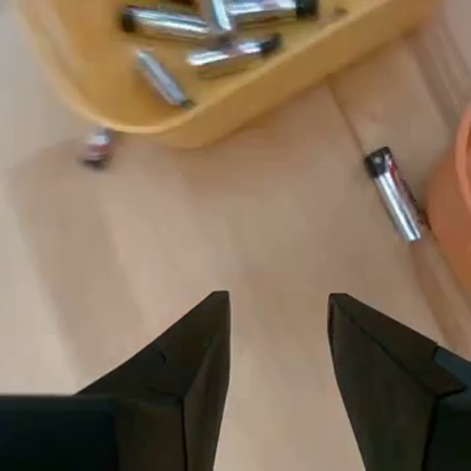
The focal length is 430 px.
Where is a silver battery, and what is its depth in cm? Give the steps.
Position in the image: (381, 165)
Endpoints: (375, 152), (417, 239)
Apparent span = sqrt((417 - 375)^2 + (239 - 152)^2) = 97 px
Real span: about 5.0 cm
Distance = focal length * real span / apparent span = 430 * 5.0 / 97 = 22.2 cm
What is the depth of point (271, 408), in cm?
22.5
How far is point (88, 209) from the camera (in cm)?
23.9
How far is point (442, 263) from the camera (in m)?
0.222
